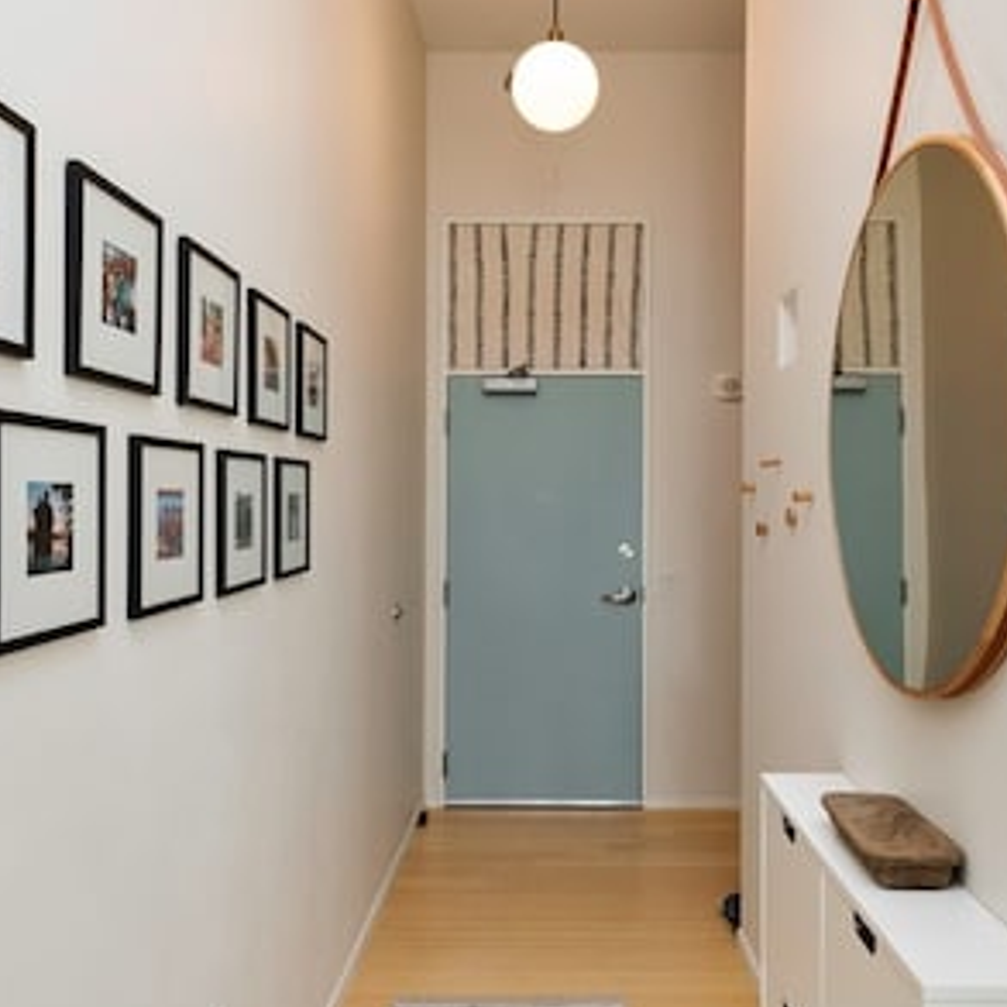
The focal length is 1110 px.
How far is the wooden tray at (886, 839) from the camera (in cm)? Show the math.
Edges: (833, 792), (947, 889)
Physical span ≈ 21.6 cm
Span in the image = √((947 - 833)² + (889 - 792)²) = 150 px
Distance = focal length · physical span / span in the image = 1110 · 21.6 / 150 = 159.8 cm
